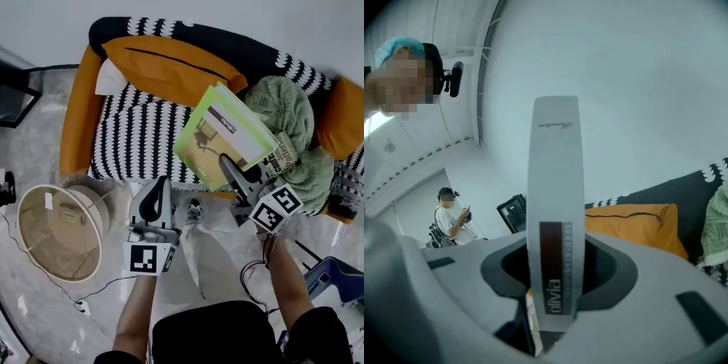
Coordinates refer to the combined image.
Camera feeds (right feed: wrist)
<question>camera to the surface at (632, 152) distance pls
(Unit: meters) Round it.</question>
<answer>0.37</answer>
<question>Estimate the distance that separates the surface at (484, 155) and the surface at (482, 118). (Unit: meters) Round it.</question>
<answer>0.91</answer>
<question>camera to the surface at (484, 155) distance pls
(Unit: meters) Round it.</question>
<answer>2.45</answer>
